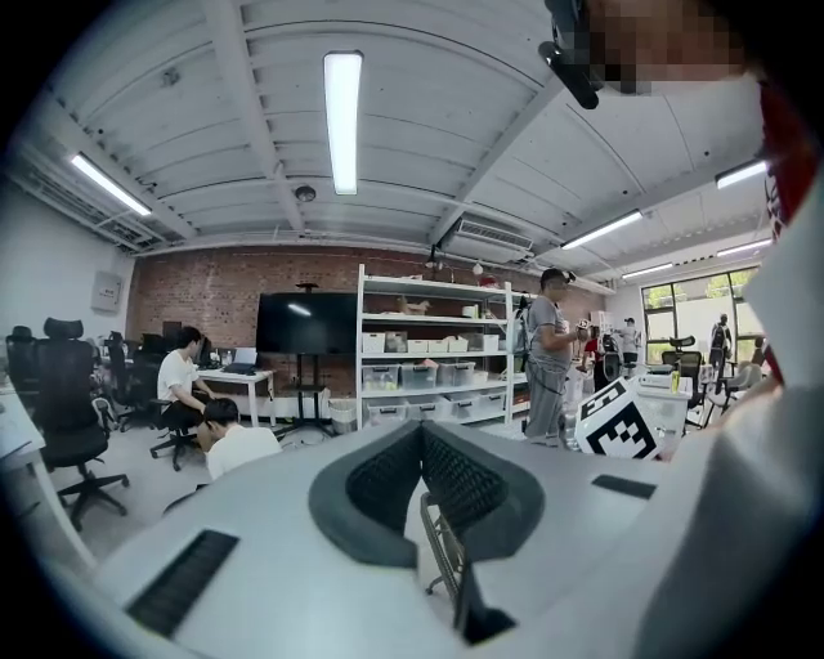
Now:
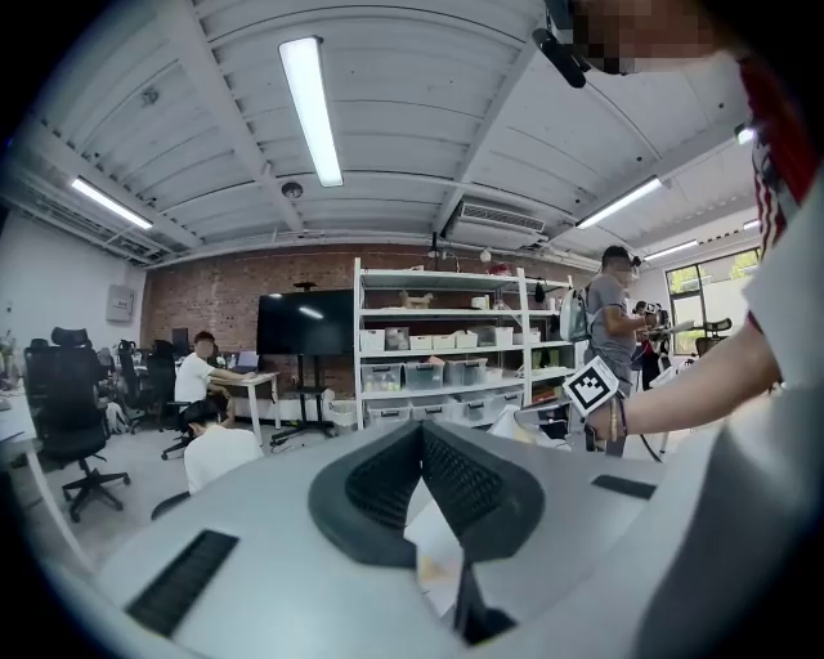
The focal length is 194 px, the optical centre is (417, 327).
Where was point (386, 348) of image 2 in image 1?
[386, 350]
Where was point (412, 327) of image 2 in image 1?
[410, 331]
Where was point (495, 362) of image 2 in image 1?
[481, 365]
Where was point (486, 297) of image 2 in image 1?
[475, 307]
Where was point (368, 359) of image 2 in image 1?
[369, 360]
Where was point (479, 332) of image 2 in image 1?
[469, 338]
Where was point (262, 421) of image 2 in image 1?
[259, 418]
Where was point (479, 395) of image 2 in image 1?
[467, 395]
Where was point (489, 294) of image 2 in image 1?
[478, 303]
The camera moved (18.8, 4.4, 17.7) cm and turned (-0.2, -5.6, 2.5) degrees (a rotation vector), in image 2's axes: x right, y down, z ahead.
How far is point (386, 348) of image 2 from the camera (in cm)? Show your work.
Match in image 1: (386, 350)
Lens distortion: small
Corrected for the turn = (386, 350) rotated by (0.2, 5.6, -2.5) degrees = (406, 350)
Parallax in x = 406 - 386 = 20 px
Pixels from centre = 406 - 417 = -11 px
Depth = (focal length * move right - pixels from centre * move ahead) / parallax = (194 * 18.8 - (-11) * 17.7) / 20 = (3647.2 - (-194.7)) / 20 = 3841.9 / 20 = 192.1 cm
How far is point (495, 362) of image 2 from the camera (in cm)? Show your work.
Match in image 1: (481, 365)
Lens distortion: small
Corrected for the turn = (481, 365) rotated by (0.2, 5.6, -2.5) degrees = (504, 362)
Parallax in x = 504 - 495 = 9 px, too small to triangulate
Estimated depth: about 270.6 cm
